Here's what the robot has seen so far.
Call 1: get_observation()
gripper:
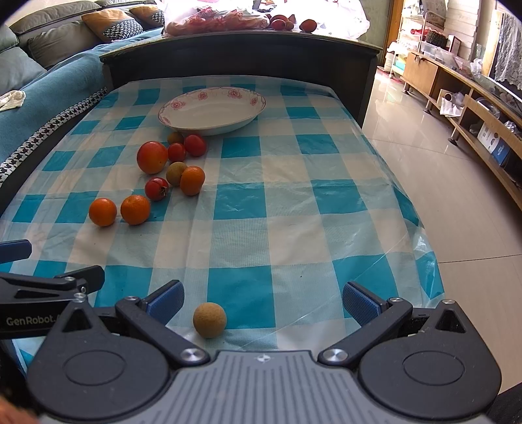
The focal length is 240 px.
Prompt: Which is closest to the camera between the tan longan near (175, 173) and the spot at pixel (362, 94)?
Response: tan longan near (175, 173)

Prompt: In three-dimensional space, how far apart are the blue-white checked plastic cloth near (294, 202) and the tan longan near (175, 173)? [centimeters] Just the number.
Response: 14.2

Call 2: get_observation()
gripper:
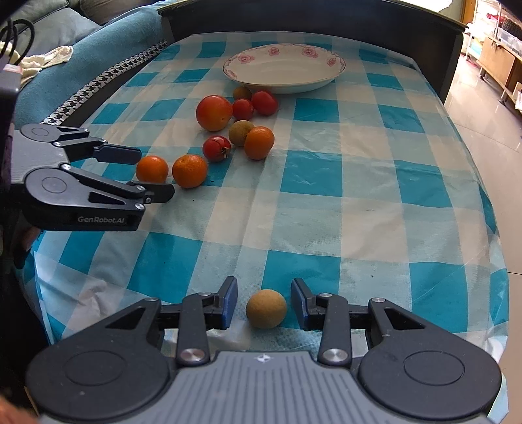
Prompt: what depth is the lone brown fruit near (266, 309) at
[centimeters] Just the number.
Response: 14.6

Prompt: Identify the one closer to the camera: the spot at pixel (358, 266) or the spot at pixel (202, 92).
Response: spot at pixel (358, 266)

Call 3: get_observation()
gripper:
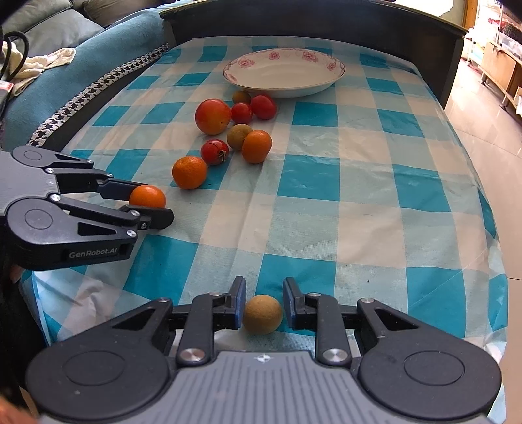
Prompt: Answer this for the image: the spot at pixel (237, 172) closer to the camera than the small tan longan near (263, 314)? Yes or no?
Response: No.

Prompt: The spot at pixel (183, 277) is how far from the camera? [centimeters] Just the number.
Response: 18.0

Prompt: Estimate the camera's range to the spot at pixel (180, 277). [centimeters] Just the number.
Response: 18.0

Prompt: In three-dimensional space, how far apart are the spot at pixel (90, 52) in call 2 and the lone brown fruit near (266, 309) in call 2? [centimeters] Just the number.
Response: 51.8

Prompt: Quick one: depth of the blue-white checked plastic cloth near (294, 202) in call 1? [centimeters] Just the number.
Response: 26.4

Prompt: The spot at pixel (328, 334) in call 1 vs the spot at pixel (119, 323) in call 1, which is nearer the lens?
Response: spot at pixel (119, 323) in call 1

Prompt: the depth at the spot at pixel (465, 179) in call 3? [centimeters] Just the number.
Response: 19.4

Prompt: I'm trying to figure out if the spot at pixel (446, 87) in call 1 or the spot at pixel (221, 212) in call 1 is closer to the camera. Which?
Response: spot at pixel (221, 212) in call 1

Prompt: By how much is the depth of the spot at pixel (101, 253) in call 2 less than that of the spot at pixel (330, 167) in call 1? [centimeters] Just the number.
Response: 10.8

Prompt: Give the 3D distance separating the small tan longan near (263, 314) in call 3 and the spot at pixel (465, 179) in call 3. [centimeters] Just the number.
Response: 25.1

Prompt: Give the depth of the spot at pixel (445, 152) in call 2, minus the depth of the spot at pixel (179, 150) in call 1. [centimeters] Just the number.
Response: -8.9

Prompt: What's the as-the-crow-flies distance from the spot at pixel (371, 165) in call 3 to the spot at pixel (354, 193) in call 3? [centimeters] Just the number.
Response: 4.5

